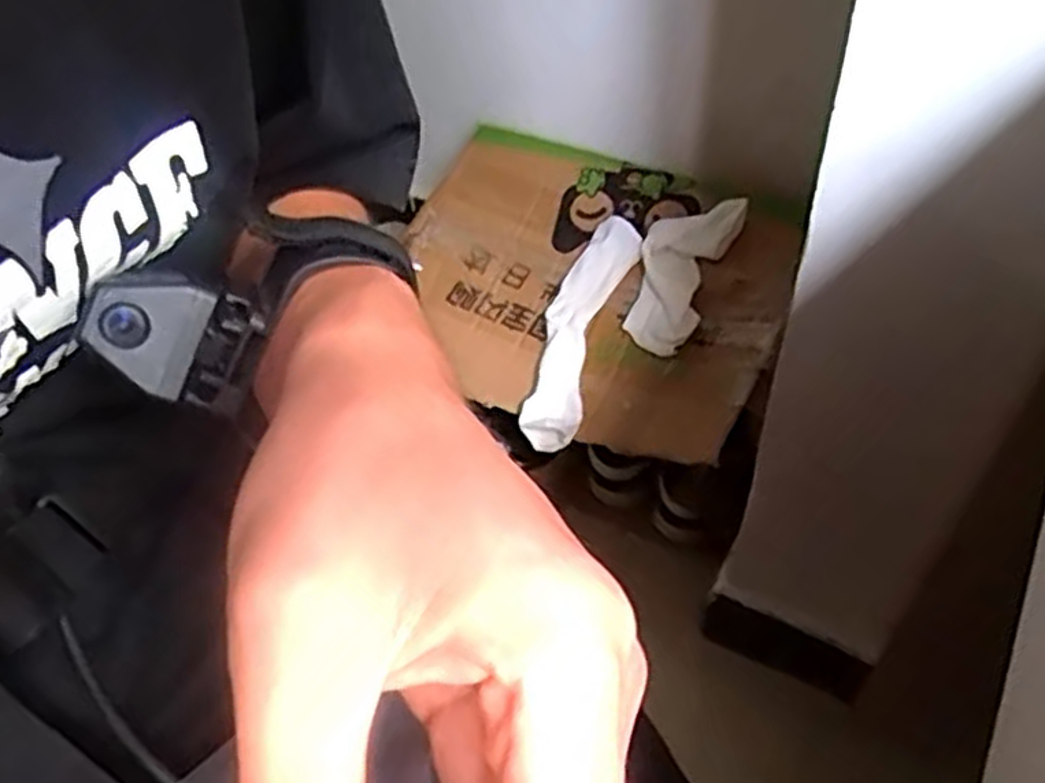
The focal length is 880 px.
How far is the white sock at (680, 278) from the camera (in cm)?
92.8
